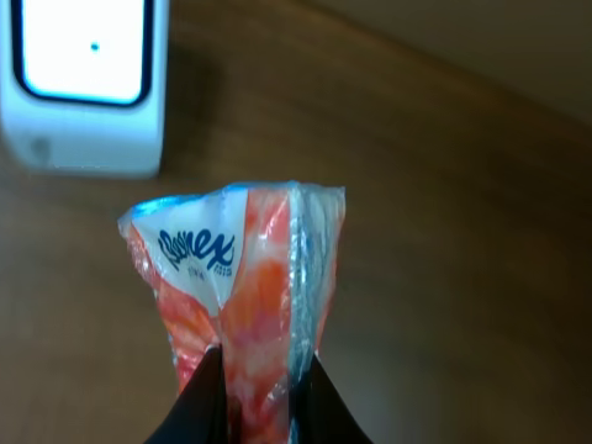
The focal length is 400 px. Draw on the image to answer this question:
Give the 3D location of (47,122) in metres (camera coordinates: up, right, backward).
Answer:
(0.054, -0.135, -0.206)

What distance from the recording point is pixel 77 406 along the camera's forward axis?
0.802ft

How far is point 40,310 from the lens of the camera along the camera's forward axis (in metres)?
0.244

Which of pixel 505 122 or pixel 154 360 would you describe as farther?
pixel 505 122

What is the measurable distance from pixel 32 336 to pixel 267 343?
237 mm

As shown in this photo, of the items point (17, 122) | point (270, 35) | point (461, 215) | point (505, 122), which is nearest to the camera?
point (17, 122)

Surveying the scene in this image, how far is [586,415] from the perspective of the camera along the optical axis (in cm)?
41.4

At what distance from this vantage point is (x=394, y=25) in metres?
0.366

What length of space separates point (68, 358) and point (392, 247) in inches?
10.34

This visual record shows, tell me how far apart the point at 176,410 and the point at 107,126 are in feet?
0.645

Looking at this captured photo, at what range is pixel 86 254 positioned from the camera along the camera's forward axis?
0.852ft

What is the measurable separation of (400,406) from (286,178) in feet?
0.683

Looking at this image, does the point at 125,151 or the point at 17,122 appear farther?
the point at 125,151

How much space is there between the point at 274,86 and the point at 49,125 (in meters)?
0.181

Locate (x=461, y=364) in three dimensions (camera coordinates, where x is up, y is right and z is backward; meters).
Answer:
(-0.126, 0.145, -0.365)

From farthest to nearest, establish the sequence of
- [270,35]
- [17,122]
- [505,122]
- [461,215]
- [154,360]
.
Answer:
[505,122]
[461,215]
[270,35]
[154,360]
[17,122]

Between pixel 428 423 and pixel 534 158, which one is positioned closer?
pixel 428 423

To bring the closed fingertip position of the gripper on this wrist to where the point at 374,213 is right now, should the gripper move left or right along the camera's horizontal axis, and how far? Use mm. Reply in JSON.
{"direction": "right", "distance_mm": 75}

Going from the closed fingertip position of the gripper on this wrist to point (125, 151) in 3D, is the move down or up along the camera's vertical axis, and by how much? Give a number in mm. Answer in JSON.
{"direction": "up", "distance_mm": 78}

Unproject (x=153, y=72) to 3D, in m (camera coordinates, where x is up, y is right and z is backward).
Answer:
(0.086, -0.082, -0.222)

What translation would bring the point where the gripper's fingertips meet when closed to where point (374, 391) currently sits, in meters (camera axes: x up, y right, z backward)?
(-0.102, 0.070, -0.233)

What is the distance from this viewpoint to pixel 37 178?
0.254 meters

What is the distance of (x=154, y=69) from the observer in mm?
222

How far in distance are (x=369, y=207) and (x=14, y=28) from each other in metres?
0.275

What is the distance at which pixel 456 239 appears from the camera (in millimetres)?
383

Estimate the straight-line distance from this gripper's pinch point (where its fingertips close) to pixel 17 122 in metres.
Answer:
0.198

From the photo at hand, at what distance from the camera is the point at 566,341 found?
1.373ft
